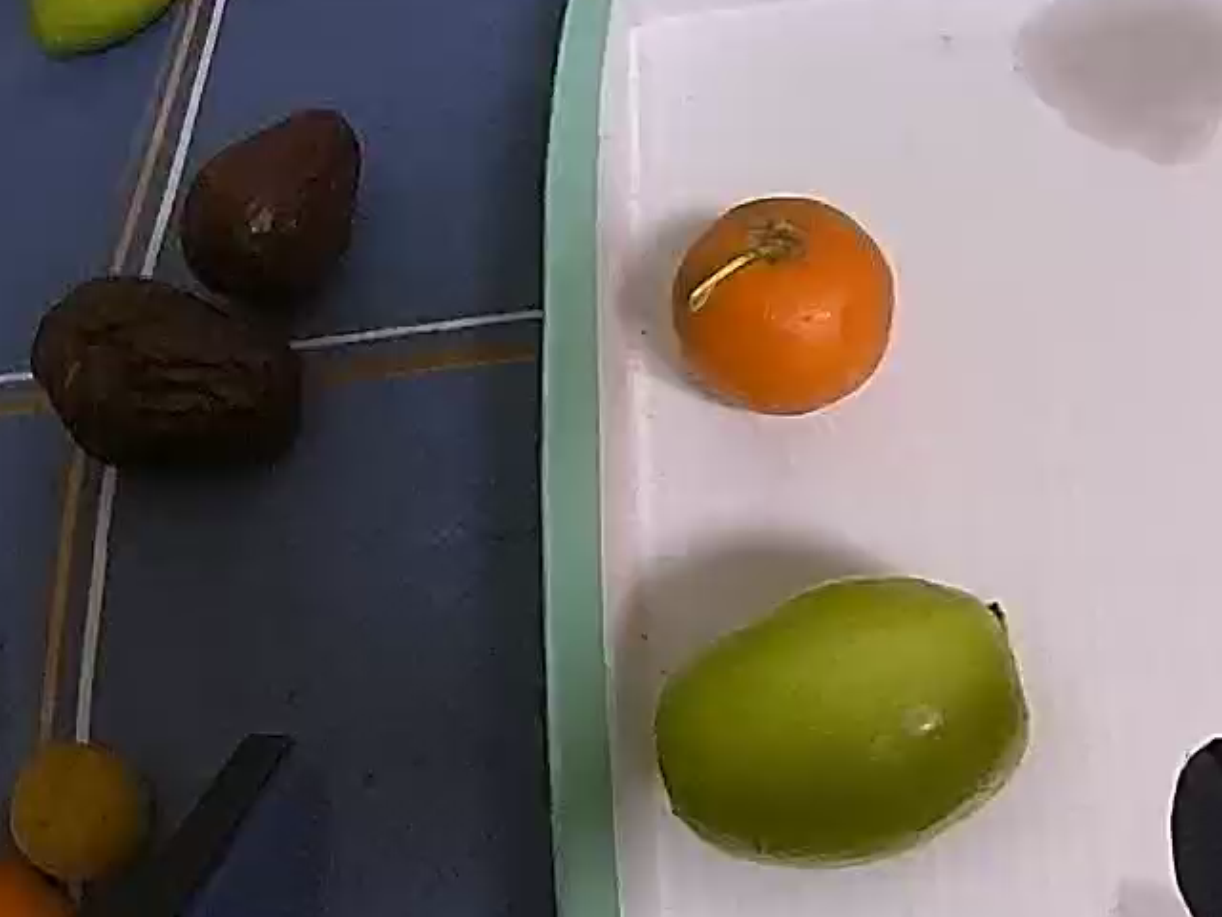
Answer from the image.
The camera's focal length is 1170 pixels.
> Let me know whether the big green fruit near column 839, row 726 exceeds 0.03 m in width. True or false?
true
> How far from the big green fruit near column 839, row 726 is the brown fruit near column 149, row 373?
0.141 m
